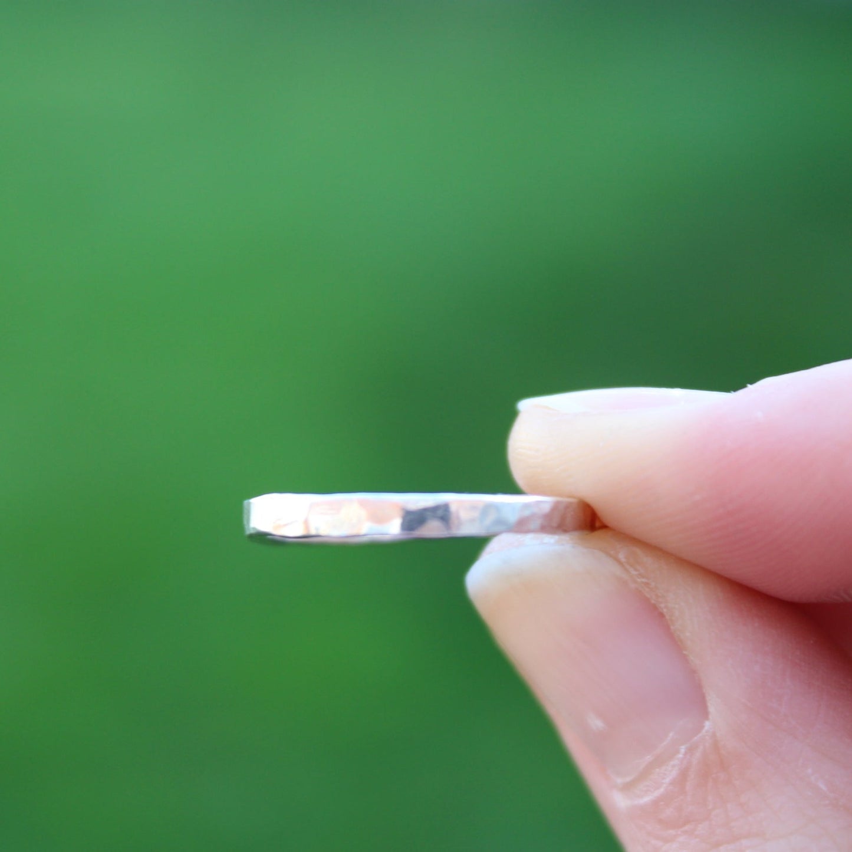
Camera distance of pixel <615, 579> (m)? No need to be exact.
I'd estimate 0.09 m.
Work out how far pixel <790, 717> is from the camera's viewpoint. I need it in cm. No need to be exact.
That's 8 cm.
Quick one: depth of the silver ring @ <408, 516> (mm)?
It's about 79 mm away.
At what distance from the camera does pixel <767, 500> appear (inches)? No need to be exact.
Approximately 3 in.
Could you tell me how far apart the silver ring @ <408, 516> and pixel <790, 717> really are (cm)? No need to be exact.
~3 cm
